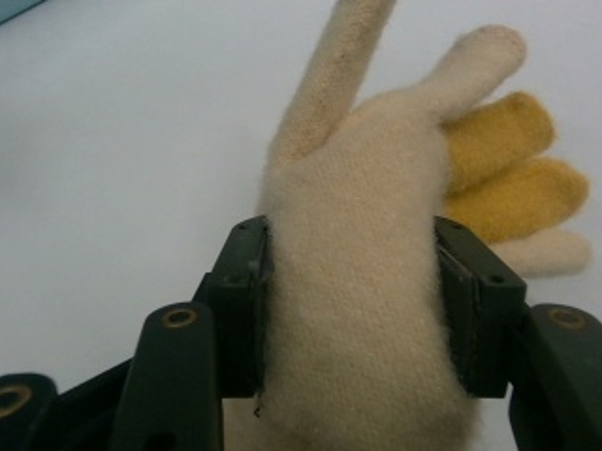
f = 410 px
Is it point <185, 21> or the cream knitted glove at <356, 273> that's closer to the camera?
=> Going with the cream knitted glove at <356, 273>.
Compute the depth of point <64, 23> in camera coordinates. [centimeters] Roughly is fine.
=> 26 centimeters.
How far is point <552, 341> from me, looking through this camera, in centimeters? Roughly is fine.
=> 6 centimeters from the camera.
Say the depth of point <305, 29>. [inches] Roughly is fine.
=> About 9 inches from the camera.
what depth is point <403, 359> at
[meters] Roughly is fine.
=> 0.07 meters from the camera.
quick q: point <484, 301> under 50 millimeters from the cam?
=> no
